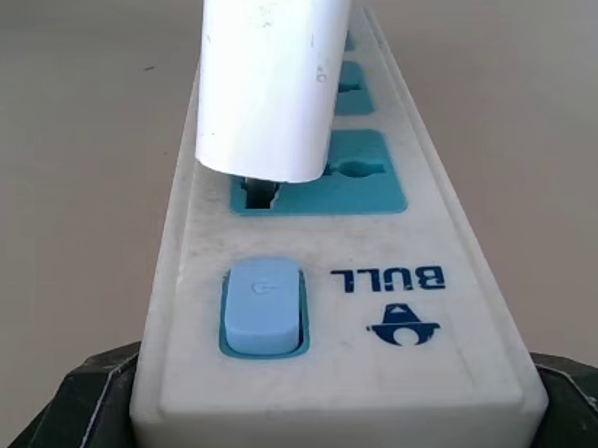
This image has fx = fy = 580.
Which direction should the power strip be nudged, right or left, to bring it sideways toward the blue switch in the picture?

left

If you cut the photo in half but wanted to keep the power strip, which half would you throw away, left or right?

left

